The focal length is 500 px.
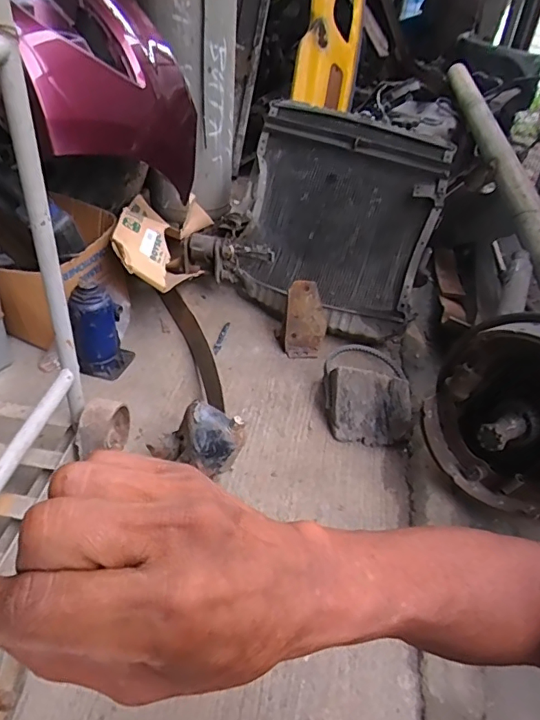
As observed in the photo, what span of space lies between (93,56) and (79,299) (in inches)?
20.87

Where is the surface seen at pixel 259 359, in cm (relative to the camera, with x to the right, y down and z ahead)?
(-2.6, -0.1, 130.1)

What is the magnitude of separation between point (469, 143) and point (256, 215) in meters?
1.230

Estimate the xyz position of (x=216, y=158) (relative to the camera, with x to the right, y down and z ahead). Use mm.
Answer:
(-176, -664, 1633)

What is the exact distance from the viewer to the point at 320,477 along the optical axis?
1004 mm

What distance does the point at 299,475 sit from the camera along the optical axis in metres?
1.005

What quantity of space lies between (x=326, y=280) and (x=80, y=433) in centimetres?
80.8

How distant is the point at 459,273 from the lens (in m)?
1.775

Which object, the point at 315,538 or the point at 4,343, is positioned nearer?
the point at 315,538

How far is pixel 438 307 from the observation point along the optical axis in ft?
5.060

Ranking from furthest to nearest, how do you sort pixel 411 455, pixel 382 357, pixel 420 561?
pixel 382 357 → pixel 411 455 → pixel 420 561

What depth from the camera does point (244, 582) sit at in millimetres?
179

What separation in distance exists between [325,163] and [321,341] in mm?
554

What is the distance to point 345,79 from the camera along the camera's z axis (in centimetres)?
201.0

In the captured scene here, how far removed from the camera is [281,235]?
143.8cm

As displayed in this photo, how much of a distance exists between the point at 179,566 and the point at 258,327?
1264 mm

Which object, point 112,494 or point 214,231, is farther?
point 214,231

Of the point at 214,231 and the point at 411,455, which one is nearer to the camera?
the point at 411,455

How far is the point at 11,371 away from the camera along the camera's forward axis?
3.869 ft

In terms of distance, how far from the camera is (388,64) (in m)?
2.322

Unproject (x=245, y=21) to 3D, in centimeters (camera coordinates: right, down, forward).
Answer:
(-11.4, -155.7, 227.6)

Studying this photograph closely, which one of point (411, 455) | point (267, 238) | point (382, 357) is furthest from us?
point (267, 238)

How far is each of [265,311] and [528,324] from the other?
0.764 meters
